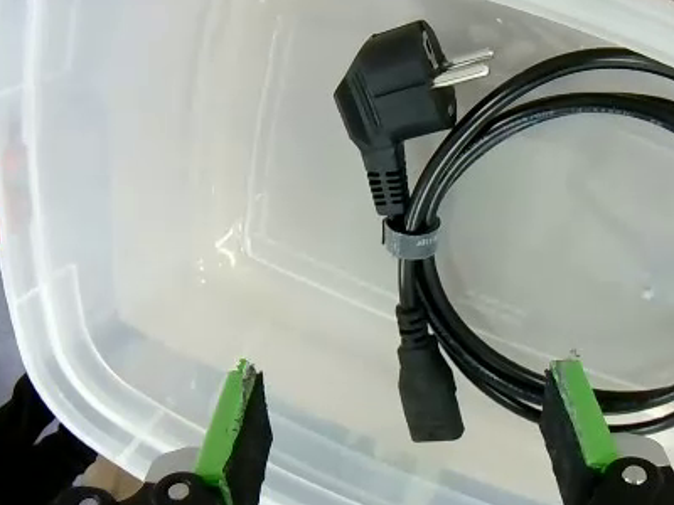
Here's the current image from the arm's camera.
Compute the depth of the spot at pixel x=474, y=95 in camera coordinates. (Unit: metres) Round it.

0.21 metres.

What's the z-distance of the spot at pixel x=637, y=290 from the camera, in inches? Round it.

9 inches.

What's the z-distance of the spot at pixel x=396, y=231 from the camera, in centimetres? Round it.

22 centimetres.

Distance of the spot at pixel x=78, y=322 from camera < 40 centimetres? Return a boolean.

True

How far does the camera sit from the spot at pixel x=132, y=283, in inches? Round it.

10 inches.

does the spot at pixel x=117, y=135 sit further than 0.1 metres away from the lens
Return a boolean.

True

